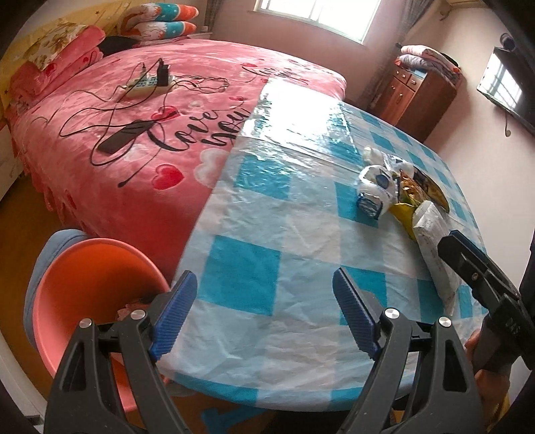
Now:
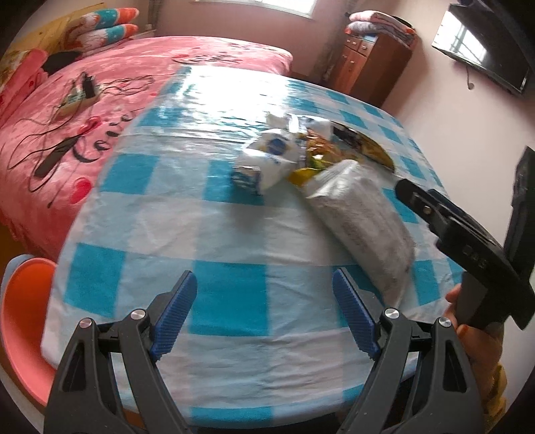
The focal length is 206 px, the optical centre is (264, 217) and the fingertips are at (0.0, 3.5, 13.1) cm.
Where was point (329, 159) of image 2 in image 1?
[418, 199]
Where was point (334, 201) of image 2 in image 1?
[427, 232]
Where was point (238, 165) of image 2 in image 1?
[367, 193]
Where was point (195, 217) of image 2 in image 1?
[336, 230]
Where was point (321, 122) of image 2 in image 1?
[406, 164]
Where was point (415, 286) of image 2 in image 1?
[459, 304]
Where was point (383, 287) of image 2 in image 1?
[447, 298]
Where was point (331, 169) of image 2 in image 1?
[420, 206]
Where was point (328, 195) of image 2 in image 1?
[424, 227]
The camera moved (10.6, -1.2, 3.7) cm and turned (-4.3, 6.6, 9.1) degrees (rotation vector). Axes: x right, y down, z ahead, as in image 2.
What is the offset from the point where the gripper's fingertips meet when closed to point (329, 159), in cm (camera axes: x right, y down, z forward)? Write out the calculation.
In image 1: (418, 199)
Lens distortion: too large to triangulate
Depth by eye ≈ 20.4 cm
Right of the camera ≈ 7.0 cm
Down from the camera ≈ -6.2 cm
Offset = (right, down, depth) - fingertips = (7.0, -6.2, 20.4) - (0.0, 3.5, 13.1) = (7.0, -9.7, 7.3) cm
Would closing now pinch that exact spot? no
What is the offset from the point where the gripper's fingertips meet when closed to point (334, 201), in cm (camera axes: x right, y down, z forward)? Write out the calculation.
In image 1: (427, 232)
Lens distortion: too large to triangulate
Depth by eye ≈ 16.3 cm
Right of the camera ≈ 5.8 cm
Down from the camera ≈ -1.4 cm
Offset = (right, down, depth) - fingertips = (5.8, -1.4, 16.3) - (0.0, 3.5, 13.1) = (5.8, -4.9, 3.2) cm
Would closing now pinch that exact spot? no
